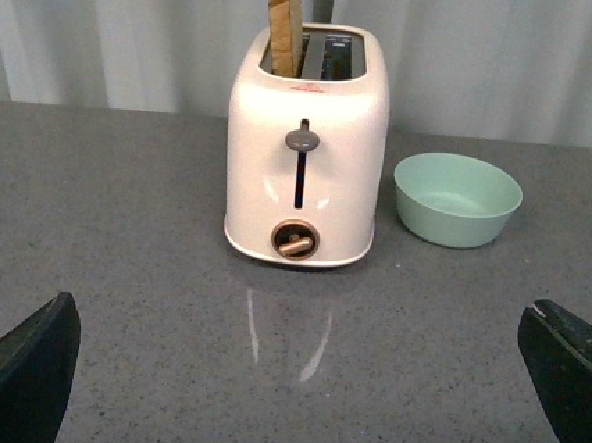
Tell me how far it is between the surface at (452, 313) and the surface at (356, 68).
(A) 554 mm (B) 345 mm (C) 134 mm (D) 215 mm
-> (D)
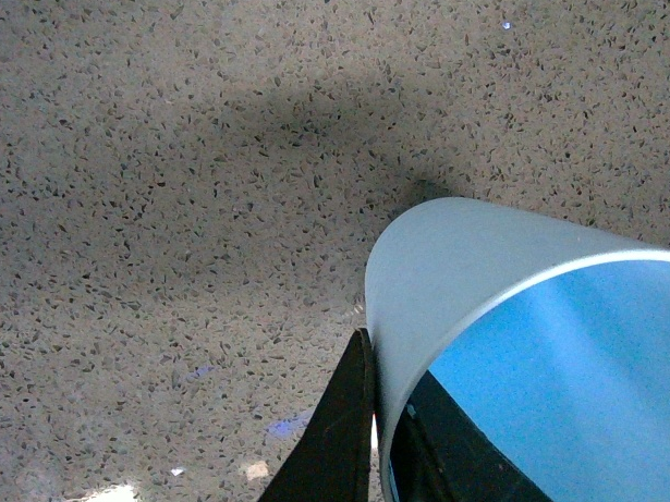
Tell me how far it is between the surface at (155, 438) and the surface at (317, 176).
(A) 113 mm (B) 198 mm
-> (A)
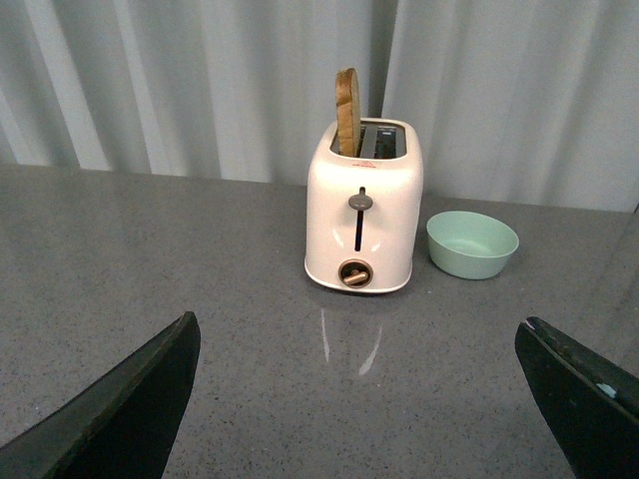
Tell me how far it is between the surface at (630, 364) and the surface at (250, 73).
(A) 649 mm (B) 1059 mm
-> (A)
